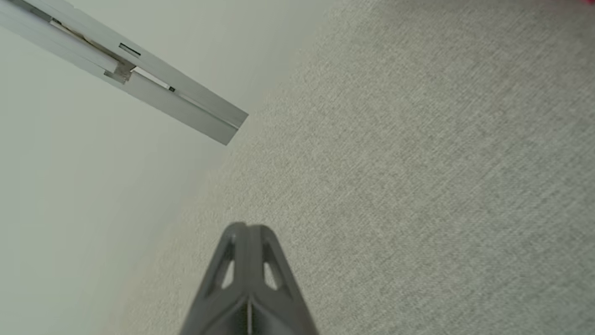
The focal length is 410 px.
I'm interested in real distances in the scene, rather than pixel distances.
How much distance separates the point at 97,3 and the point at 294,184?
1.512ft

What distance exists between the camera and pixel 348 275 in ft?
0.666

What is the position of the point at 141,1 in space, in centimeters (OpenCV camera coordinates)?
(-22.2, -23.8, 58.3)

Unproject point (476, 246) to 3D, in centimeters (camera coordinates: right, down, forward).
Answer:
(6.6, 3.0, 16.4)

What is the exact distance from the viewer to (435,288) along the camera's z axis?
0.168 m

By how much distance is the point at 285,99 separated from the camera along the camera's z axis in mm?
354

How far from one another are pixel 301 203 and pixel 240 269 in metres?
0.177

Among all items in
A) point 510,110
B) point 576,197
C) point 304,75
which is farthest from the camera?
point 304,75

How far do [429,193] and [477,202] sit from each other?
0.022m

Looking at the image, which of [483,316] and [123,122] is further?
[123,122]

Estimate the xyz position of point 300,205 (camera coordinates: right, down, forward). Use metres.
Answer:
(0.002, 0.023, 0.259)

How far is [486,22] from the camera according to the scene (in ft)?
0.697

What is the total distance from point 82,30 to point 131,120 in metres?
0.143

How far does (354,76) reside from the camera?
282 millimetres

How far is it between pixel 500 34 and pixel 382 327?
139mm

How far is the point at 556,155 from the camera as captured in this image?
6.22 inches

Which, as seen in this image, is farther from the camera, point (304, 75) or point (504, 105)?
point (304, 75)

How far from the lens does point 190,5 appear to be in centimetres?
61.3

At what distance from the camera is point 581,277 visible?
0.135 meters

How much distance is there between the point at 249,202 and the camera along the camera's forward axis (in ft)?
1.037

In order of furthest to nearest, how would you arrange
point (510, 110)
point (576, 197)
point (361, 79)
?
point (361, 79)
point (510, 110)
point (576, 197)

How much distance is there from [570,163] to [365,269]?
0.089 meters

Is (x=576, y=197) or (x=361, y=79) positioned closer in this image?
(x=576, y=197)
